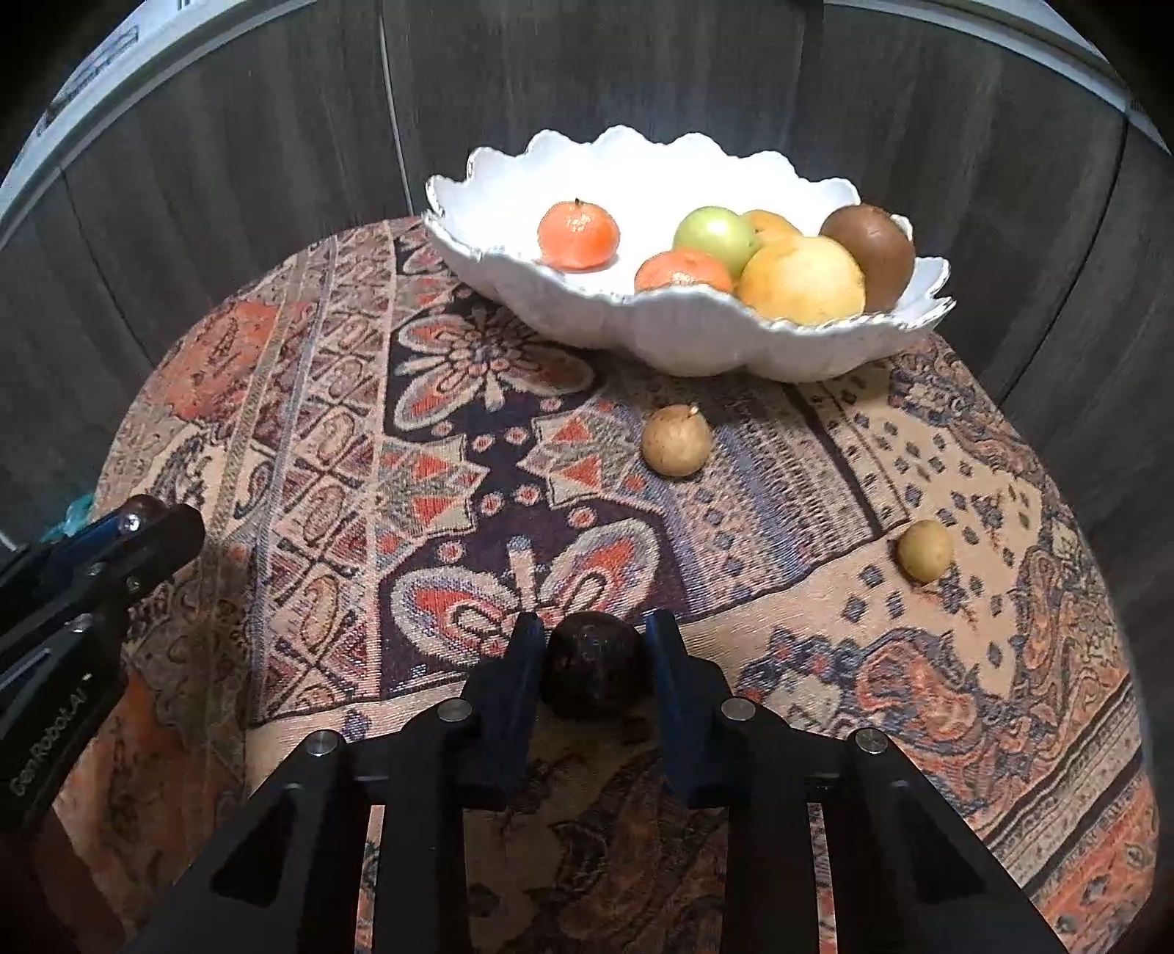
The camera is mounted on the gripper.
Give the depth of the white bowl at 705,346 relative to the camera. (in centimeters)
13.8

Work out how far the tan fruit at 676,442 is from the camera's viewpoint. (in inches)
6.0

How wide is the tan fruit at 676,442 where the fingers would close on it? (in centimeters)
2.6

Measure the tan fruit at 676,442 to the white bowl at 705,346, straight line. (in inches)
1.4

